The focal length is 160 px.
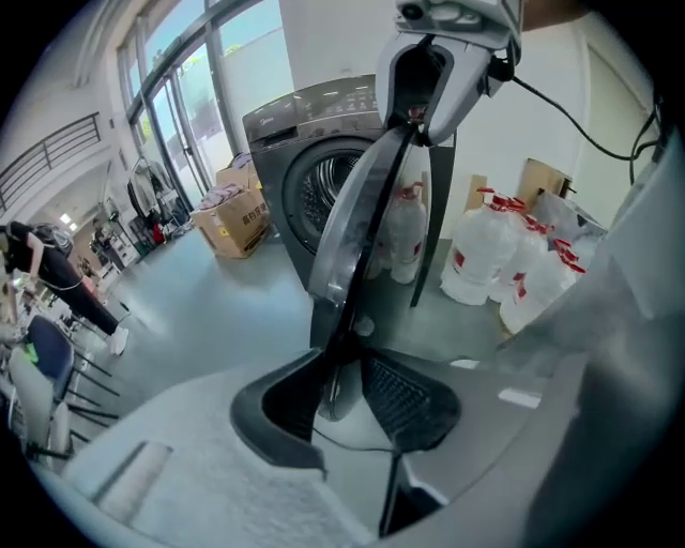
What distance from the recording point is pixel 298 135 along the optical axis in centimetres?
34.3

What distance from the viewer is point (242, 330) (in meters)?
0.755

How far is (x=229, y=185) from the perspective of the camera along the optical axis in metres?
1.043

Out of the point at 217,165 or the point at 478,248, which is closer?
the point at 478,248

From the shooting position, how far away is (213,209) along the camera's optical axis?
36.38 inches

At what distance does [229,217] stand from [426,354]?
1.468 metres

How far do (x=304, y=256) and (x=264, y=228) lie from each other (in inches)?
38.06

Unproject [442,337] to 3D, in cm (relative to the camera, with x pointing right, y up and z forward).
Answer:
(44.0, -28.5, 61.3)

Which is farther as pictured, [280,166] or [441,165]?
[280,166]

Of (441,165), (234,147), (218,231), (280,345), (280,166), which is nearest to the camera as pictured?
(441,165)

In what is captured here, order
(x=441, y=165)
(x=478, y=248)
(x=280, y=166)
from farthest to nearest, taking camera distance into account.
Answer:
(x=478, y=248)
(x=280, y=166)
(x=441, y=165)

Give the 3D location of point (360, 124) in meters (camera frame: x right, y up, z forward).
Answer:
(0.042, 0.341, 0.293)

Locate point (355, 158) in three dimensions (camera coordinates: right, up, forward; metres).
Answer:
(0.036, 0.296, 0.368)

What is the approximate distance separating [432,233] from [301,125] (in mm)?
470

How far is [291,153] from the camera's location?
385 mm

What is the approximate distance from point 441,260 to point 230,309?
1336 millimetres

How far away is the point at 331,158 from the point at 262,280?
0.890 m

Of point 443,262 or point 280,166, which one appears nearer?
point 280,166

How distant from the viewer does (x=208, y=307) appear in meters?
0.882

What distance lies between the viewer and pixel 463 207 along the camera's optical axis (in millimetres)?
894

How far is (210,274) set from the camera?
114.1 centimetres

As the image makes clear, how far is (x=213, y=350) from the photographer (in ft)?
2.185

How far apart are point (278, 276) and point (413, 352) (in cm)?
89.7
